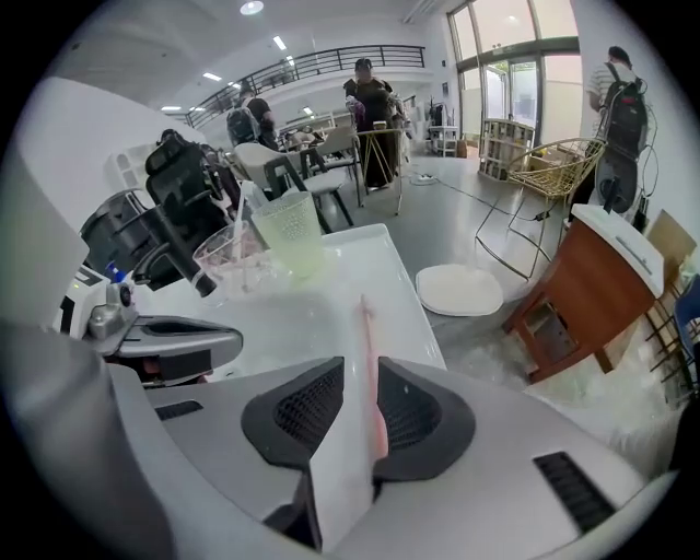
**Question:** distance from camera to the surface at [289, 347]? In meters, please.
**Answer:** 0.157 m

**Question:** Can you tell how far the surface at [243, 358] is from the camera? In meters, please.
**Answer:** 0.157 m

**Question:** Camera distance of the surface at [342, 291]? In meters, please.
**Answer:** 0.192 m

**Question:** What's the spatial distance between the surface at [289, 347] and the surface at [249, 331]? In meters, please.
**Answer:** 0.067 m

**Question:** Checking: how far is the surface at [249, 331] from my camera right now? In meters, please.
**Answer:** 0.179 m

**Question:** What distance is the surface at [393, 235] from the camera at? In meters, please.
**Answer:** 1.088 m

